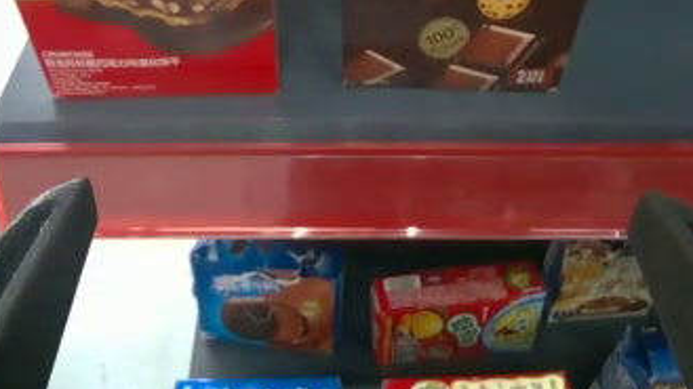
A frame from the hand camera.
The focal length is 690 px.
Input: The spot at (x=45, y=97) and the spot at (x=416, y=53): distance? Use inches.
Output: 7 inches
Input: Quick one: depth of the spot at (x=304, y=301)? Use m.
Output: 0.65 meters
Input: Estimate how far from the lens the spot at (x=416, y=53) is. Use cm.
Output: 29 centimeters
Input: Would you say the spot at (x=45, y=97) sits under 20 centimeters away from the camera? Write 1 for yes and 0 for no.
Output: 0
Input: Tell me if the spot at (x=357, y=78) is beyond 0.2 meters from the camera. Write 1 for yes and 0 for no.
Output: 1
